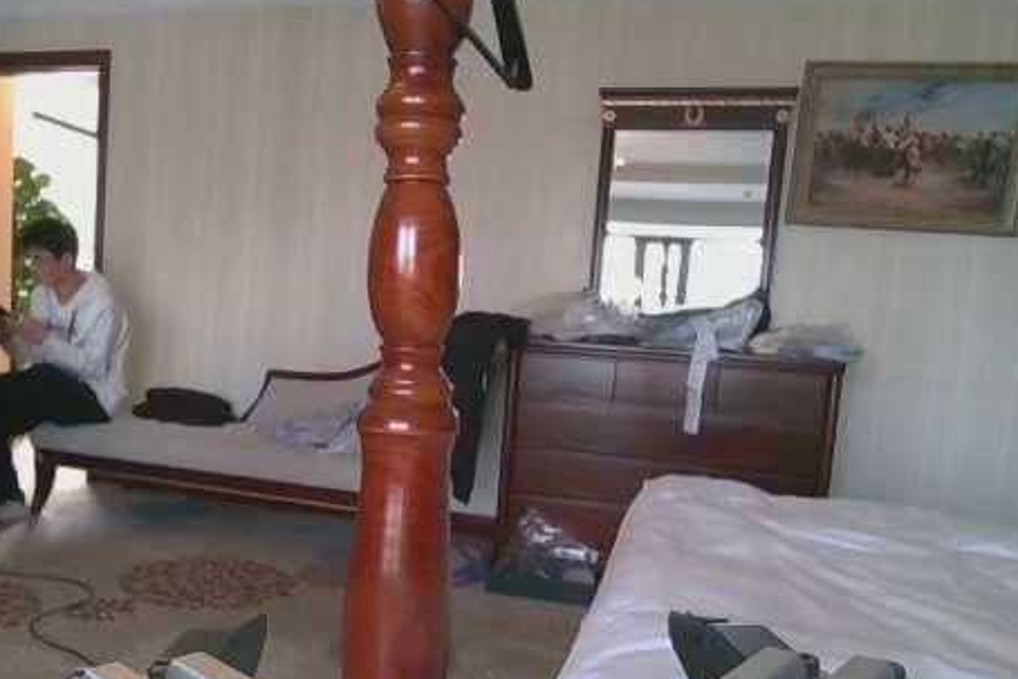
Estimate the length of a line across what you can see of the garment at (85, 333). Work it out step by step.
Real size ≈ 43.3 cm
Opposite edges: (32, 304), (124, 355)
Size in the image = sqrt((124 - 32)^2 + (355 - 304)^2) = 105 px
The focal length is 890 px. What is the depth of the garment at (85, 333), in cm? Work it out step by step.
Depth = focal length * real size / size in the image = 890 * 43.3 / 105 = 367.0 cm
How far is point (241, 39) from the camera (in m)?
4.08
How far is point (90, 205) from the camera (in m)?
4.59
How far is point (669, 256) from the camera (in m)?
3.57
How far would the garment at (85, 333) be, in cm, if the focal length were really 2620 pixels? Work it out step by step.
Depth = focal length * real size / size in the image = 2620 * 43.3 / 105 = 1080.4 cm
